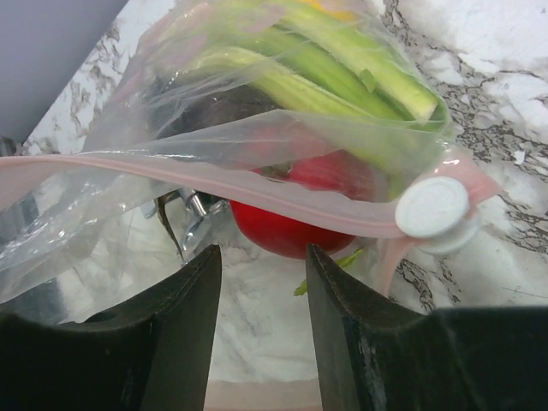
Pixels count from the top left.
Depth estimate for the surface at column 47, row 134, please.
46.6 centimetres.

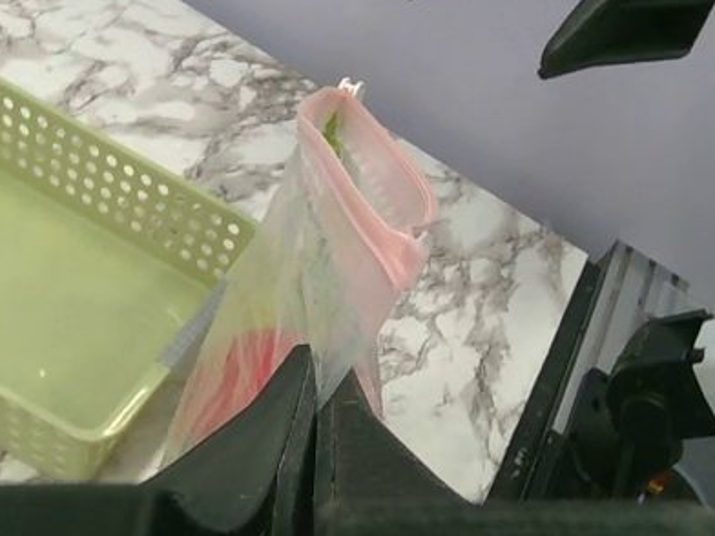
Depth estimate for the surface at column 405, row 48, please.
78.5 centimetres.

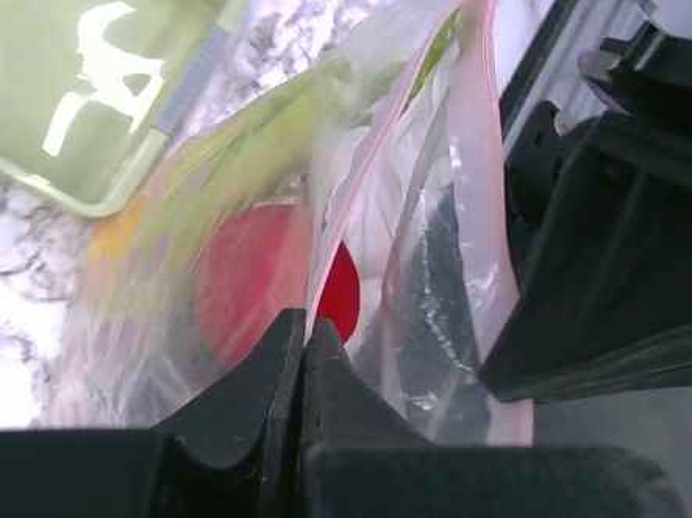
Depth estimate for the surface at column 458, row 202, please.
18.8 centimetres.

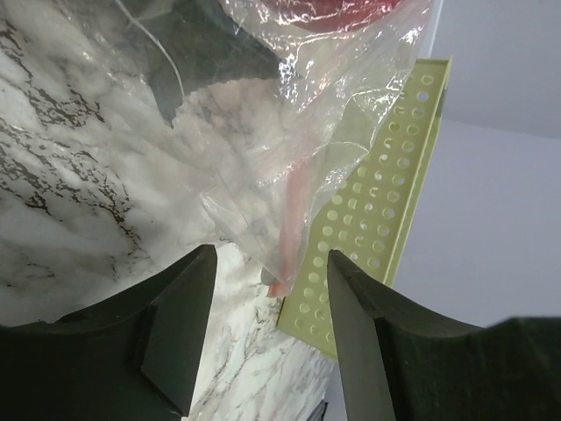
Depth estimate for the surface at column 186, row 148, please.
15.0 centimetres.

